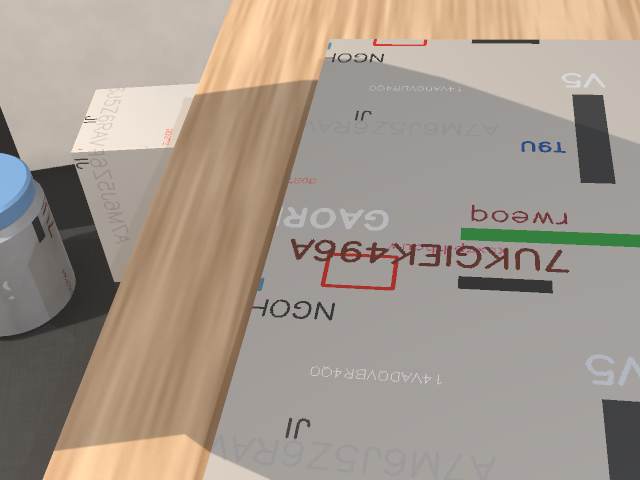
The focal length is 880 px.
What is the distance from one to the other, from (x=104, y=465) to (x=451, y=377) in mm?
89

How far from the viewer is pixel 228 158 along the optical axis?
0.313m

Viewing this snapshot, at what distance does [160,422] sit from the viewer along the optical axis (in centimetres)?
22.9

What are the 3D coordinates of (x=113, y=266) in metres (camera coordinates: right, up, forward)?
(-0.120, -0.015, 0.514)

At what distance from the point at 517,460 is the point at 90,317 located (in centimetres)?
45.7

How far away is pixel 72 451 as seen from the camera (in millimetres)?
225

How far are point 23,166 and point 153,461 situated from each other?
1.298 ft

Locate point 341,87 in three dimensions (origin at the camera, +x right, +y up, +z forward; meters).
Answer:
(0.008, 0.056, 0.322)

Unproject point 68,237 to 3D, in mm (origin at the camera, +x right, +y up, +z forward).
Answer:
(-193, 2, 675)

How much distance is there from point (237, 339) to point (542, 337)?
83 mm

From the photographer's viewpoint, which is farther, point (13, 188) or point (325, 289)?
point (13, 188)

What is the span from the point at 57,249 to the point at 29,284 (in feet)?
0.104

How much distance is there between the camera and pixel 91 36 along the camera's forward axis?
1698 millimetres

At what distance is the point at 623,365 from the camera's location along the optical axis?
0.713 ft

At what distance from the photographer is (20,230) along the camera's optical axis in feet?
1.818

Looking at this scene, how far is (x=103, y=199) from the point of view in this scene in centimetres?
48.0

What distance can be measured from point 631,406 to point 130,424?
125 millimetres

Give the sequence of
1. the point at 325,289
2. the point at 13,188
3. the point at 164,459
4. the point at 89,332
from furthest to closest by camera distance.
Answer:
1. the point at 89,332
2. the point at 13,188
3. the point at 325,289
4. the point at 164,459

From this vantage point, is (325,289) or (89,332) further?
(89,332)

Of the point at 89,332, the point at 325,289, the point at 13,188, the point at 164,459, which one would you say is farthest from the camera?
the point at 89,332

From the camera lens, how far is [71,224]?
5.694 feet

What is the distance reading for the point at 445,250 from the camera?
0.253 m

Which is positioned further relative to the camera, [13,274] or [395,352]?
[13,274]
